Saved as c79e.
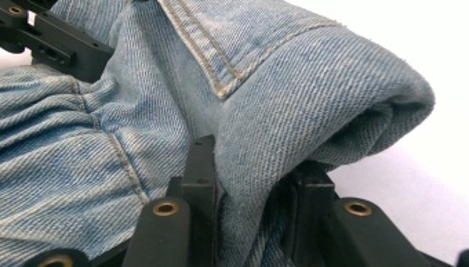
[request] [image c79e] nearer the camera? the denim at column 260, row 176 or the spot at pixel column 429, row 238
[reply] The denim at column 260, row 176 is closer.
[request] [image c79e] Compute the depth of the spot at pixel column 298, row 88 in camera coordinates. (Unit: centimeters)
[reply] Somewhere near 7.1 centimeters.
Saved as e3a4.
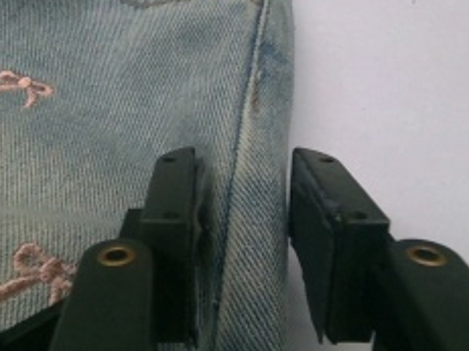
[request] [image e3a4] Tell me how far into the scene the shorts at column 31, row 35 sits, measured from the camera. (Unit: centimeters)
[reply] Maybe 14.5 centimeters.
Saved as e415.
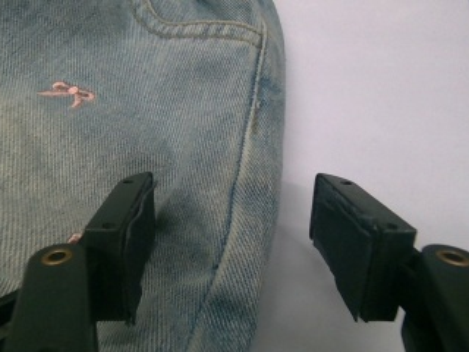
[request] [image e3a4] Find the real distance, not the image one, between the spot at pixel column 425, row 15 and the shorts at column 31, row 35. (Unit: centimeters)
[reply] Looks like 15.7 centimeters.
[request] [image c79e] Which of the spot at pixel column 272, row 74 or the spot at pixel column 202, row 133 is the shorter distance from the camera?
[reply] That's the spot at pixel column 272, row 74.
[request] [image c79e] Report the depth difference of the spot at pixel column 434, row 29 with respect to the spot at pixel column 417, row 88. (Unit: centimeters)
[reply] By about 13.0 centimeters.
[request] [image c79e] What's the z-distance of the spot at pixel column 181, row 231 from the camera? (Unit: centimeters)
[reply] The spot at pixel column 181, row 231 sits about 6.0 centimeters away.
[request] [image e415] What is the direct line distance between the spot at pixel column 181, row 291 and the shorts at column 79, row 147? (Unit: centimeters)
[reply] Somewhere around 6.3 centimeters.
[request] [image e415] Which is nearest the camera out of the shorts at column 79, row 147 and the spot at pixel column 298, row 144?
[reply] The shorts at column 79, row 147 is in front.
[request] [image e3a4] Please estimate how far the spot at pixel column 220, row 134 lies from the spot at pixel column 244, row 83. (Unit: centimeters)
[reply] approx 1.8 centimeters
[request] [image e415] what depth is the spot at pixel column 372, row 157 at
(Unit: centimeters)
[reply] 14.2 centimeters, roughly.
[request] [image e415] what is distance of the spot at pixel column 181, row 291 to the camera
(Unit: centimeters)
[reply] Estimated at 8.7 centimeters.
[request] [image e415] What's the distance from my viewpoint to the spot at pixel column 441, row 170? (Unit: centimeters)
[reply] It's 14.2 centimeters away.
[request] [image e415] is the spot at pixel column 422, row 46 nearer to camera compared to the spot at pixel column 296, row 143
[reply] no
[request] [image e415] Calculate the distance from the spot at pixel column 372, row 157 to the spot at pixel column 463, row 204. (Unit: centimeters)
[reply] roughly 3.8 centimeters
